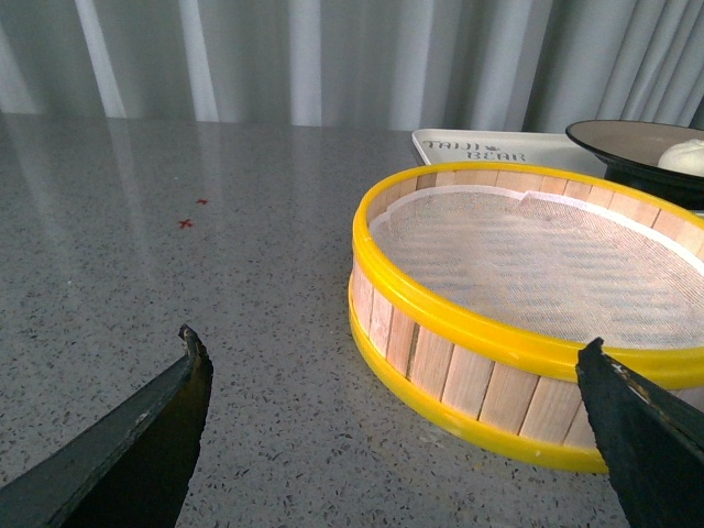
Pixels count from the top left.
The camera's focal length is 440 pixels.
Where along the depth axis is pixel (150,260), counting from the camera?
Depth: 0.331m.
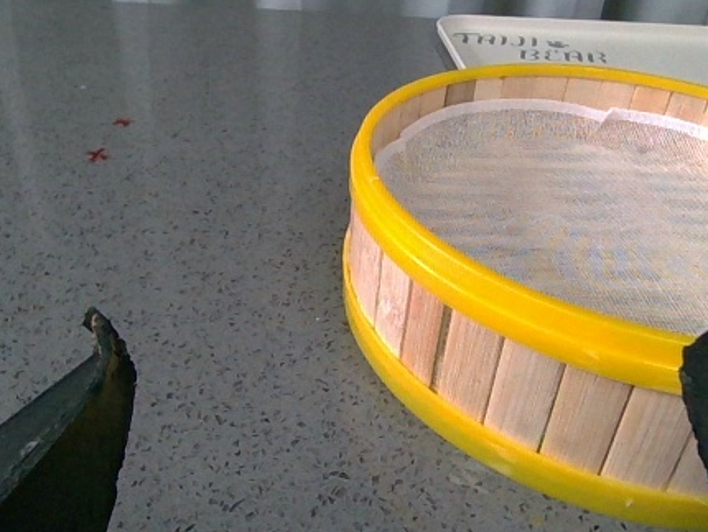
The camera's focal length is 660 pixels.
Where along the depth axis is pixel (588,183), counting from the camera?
Depth: 0.319m.
